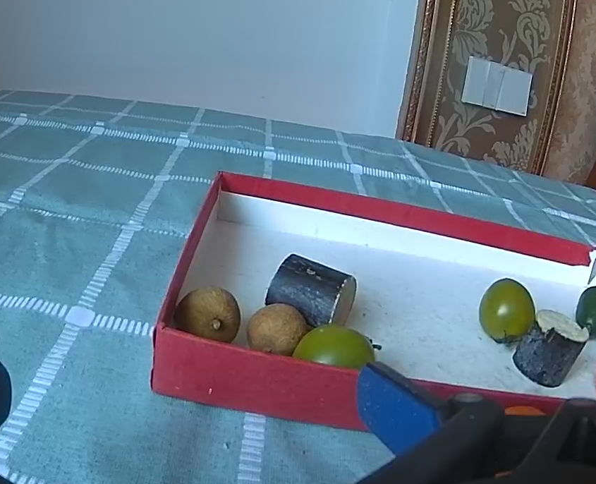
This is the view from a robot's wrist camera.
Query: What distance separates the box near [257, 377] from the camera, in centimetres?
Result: 19.2 cm from the camera.
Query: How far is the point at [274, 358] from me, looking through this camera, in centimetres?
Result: The depth is 18.7 cm.
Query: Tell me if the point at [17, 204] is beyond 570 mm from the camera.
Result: no
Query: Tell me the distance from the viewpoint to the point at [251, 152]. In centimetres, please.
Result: Roughly 53.2 cm.
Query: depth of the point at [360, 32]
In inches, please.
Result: I'd say 34.1 in.
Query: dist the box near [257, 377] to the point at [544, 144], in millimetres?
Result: About 1061 mm.
